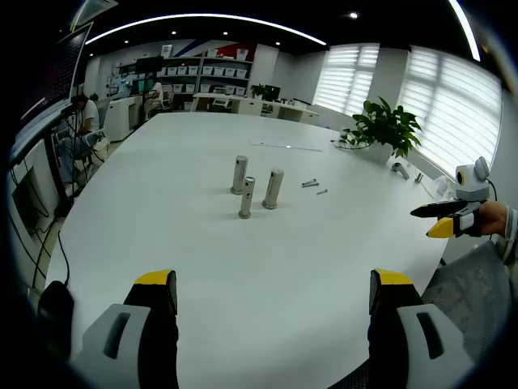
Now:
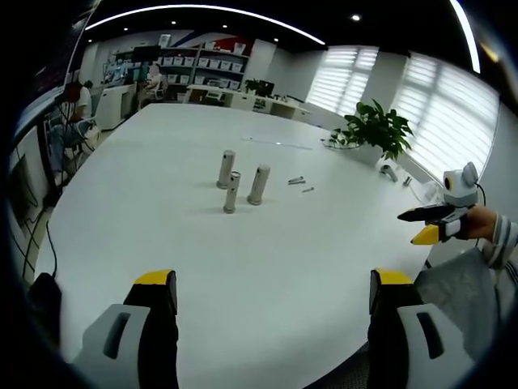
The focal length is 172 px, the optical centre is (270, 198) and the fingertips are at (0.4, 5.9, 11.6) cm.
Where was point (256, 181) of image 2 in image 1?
[270, 186]
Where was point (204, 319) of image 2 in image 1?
[214, 322]
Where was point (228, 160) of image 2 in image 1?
[241, 166]
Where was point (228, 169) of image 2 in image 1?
[242, 175]
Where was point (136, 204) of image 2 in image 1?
[149, 212]
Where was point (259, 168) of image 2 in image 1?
[273, 172]
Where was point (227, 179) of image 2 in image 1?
[241, 185]
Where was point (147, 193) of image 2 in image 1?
[160, 200]
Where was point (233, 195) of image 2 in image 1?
[248, 200]
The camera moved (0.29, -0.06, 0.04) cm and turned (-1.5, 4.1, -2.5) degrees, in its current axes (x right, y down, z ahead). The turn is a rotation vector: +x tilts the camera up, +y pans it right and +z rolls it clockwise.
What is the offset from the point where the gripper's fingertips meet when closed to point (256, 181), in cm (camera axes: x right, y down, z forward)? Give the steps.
Match in image 1: (270, 186)
Lens distortion: small
Without the rotation = (270, 186) rotated by (1.5, -4.1, 2.5) degrees = (258, 181)
Parallax in x = 258 - 256 = 2 px, too small to triangulate
Depth: about 26.2 cm
Right of the camera = (x - centre x) * depth / focal length = (256 - 270) * 26.2 / 172 = -2.1 cm
Down from the camera = (y - centre y) * depth / focal length = (181 - 198) * 26.2 / 172 = -2.6 cm
From the fingertips = (right, down, depth) - fingertips = (-2.1, -2.6, 26.2) - (0.4, 5.9, 11.6) = (-2.5, -8.5, 14.6) cm
Would closing now pinch that exact spot? no
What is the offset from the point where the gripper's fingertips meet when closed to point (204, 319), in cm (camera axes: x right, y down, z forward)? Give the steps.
Match in image 1: (214, 322)
Lens distortion: too large to triangulate
Depth: about 12.3 cm
Right of the camera: about -6.2 cm
Down from the camera: about 11.5 cm
From the fingertips = (right, down, depth) - fingertips = (-6.2, 11.5, 12.3) - (0.4, 5.9, 11.6) = (-6.6, 5.6, 0.7) cm
Would closing now pinch that exact spot? no
